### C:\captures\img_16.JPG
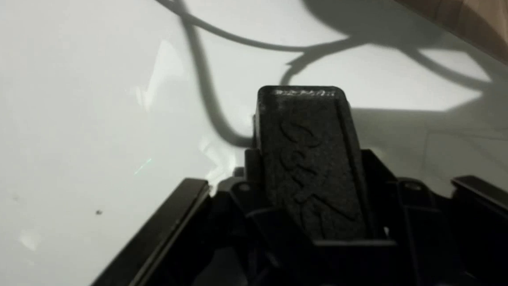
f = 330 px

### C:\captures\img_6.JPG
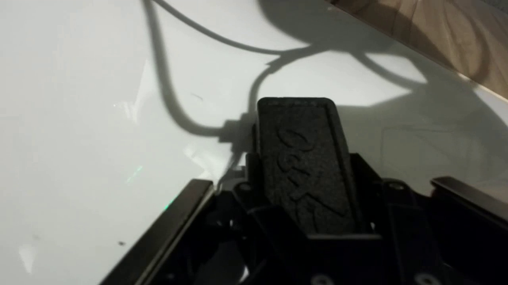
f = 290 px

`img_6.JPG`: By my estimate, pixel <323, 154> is 0.151 metres from the camera.
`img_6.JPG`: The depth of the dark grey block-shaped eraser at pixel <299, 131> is 0.160 metres.
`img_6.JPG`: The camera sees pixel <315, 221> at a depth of 0.127 metres.
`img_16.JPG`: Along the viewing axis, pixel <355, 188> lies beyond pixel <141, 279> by 0.058 metres.
